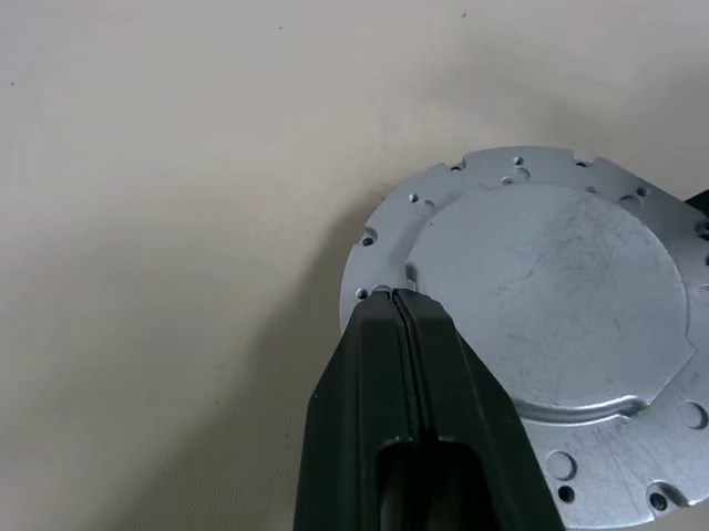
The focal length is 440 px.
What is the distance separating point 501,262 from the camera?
0.103 meters

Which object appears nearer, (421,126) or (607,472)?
(607,472)

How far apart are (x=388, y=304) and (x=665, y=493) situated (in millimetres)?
64

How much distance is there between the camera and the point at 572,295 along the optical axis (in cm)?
9.8

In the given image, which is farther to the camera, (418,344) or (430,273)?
(430,273)

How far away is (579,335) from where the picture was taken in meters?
0.093

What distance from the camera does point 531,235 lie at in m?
0.107

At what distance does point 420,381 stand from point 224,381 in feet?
0.246

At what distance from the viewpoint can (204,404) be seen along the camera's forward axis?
11.6 cm

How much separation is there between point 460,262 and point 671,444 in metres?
0.055

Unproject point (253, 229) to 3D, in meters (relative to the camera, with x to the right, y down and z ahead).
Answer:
(-0.034, -0.014, 0.148)

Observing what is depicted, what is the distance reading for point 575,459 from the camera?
8.2cm

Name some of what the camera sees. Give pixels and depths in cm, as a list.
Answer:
- lid [548, 300]: 9.8 cm

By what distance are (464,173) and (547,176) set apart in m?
0.023

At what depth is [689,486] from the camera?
0.079 meters

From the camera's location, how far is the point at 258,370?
12.2cm

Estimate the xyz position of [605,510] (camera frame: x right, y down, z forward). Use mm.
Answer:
(47, 45, 79)
